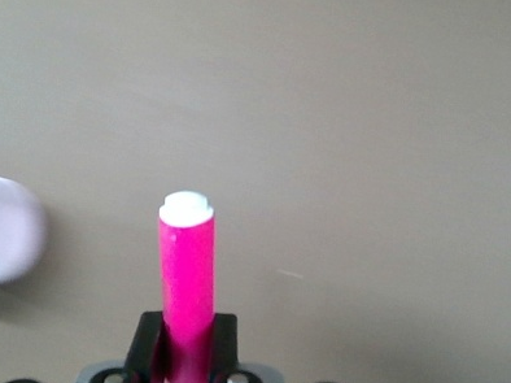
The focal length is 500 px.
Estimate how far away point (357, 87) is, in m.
0.36
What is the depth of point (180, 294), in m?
0.14
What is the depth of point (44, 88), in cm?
39.1
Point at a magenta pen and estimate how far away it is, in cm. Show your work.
Location: (188, 297)
Edge pixels: (166, 331), (212, 331)
Size in pixels = 212 − 166 = 46 px
Physical size ≈ 1.3 cm
Distance = focal length × physical size / size in pixels = 500 × 1.3 / 46 = 14.1 cm
